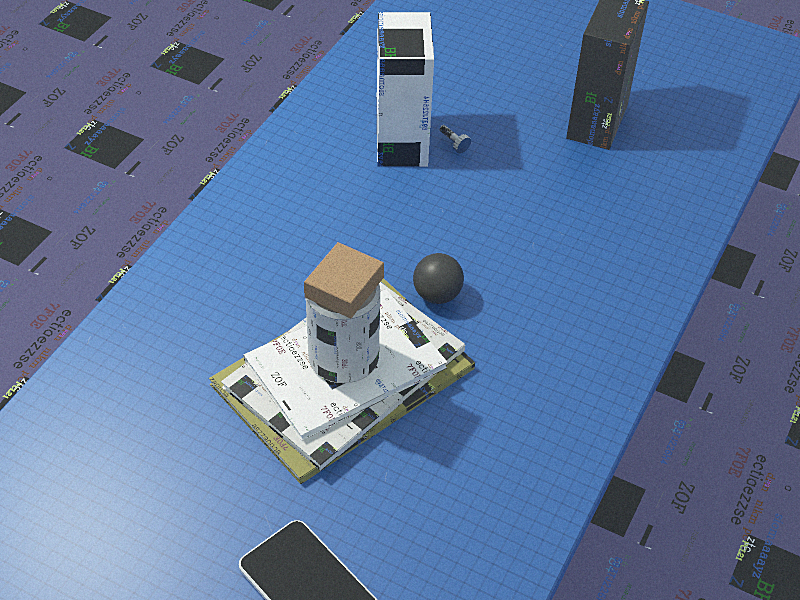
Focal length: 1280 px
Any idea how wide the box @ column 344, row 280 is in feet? 0.2 feet.
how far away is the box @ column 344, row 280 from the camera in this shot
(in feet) 4.0 feet.
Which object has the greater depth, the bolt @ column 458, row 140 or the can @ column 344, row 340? The bolt.
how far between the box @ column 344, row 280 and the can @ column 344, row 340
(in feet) 0.2 feet.
